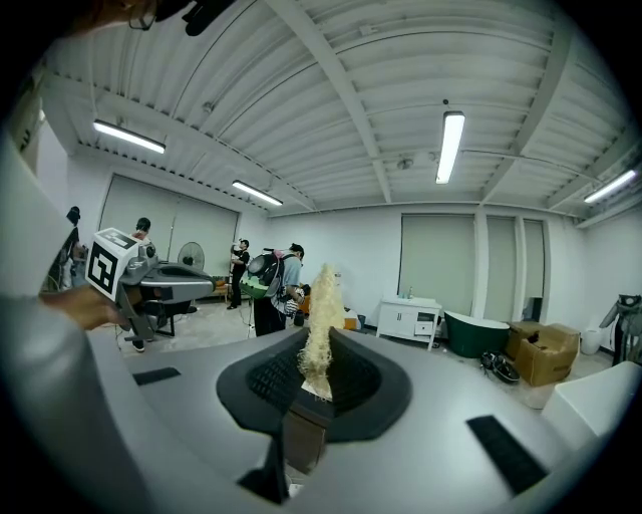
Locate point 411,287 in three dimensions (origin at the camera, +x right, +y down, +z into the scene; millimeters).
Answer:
(1787, 626, 2678)

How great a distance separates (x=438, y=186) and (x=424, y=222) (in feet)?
2.714

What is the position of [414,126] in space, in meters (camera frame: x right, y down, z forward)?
(1.110, -1.519, 1.289)

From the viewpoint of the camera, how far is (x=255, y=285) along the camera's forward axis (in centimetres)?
122.3

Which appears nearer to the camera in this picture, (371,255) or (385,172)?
(385,172)

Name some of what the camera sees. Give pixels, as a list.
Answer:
- scrubber [322, 315]

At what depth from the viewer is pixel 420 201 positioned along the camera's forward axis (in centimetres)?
267.5

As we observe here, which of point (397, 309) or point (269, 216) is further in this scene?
point (269, 216)

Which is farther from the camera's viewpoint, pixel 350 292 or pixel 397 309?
pixel 350 292

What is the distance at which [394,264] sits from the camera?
9.965 ft

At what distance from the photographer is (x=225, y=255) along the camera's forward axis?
410.2 cm

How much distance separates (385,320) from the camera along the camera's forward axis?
2.502m

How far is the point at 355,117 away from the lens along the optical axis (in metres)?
1.207

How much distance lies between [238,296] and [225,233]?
77.16 inches

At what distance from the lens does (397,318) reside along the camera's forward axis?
2405mm

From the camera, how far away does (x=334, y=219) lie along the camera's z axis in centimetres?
385.0

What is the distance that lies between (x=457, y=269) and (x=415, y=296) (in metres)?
1.043

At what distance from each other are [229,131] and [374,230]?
10.781 ft
